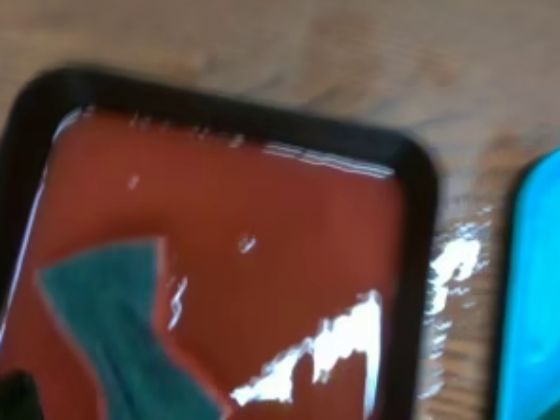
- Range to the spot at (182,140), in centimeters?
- That's 30 centimeters.
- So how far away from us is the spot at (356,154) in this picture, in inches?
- Close to 12 inches.
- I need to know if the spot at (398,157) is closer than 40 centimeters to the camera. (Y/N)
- Y
